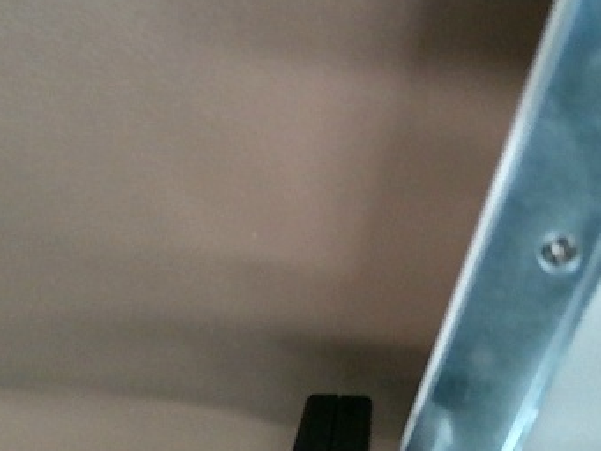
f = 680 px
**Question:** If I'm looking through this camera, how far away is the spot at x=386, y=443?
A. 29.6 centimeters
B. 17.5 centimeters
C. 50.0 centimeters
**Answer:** B

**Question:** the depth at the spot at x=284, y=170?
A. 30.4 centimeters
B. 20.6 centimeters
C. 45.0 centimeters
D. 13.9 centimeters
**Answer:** D

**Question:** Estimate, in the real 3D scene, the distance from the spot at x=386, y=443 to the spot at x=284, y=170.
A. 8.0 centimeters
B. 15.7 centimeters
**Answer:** A

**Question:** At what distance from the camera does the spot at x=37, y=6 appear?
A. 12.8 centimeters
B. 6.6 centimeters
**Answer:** A

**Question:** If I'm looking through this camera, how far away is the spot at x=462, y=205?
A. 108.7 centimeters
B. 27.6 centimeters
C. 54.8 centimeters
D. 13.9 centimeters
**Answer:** D

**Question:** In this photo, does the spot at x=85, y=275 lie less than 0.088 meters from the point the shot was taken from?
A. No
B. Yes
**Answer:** A

